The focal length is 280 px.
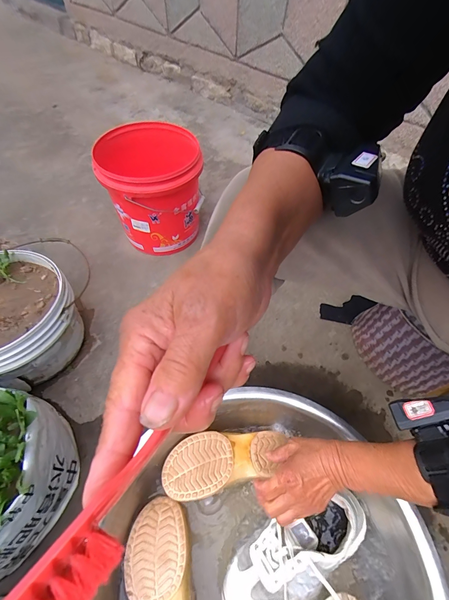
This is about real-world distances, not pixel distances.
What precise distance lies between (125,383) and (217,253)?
2.99 inches

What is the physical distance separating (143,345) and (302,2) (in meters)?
1.384

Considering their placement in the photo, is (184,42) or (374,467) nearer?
(374,467)

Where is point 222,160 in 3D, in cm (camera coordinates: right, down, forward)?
(-0.8, -59.2, 119.0)

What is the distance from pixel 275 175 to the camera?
20.1cm

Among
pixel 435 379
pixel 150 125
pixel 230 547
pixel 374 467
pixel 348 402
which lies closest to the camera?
pixel 374 467

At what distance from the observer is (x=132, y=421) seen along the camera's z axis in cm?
12.3

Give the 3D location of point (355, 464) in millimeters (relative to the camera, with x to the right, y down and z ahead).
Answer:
(159, 200, 341)

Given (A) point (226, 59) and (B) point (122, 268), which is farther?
(A) point (226, 59)

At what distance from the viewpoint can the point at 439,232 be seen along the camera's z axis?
9.72 inches

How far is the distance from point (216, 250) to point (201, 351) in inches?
2.12

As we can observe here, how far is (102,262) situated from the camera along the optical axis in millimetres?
829

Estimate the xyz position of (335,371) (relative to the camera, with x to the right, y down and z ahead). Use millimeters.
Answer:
(262, 169, 661)

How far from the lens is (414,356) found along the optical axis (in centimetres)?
53.9

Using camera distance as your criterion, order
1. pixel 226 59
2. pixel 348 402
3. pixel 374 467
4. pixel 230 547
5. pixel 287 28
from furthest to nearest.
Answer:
1. pixel 226 59
2. pixel 287 28
3. pixel 348 402
4. pixel 230 547
5. pixel 374 467

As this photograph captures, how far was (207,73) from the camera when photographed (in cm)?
143.2

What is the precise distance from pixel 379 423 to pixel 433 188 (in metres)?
0.532

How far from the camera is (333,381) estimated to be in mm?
644

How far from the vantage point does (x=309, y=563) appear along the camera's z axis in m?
0.389

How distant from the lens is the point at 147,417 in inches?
4.40

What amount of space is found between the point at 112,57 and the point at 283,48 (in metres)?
1.024

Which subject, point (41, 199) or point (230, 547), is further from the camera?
point (41, 199)

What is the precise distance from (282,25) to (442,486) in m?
1.476
